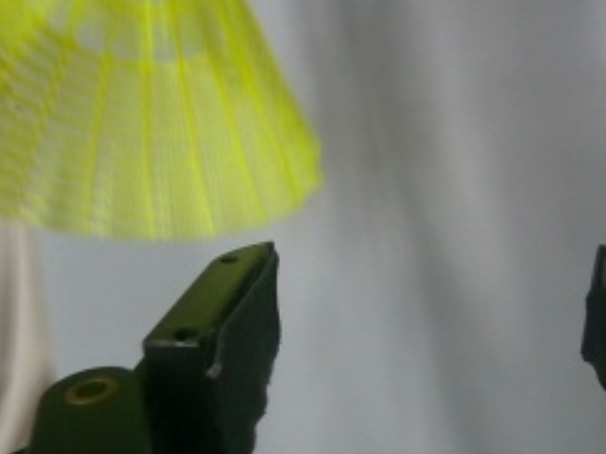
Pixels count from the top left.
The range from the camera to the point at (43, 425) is 6.5 centimetres.
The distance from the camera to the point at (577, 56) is 19.3 centimetres.
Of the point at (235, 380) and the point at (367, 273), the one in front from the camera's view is the point at (235, 380).
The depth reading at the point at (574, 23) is 19.5 centimetres.
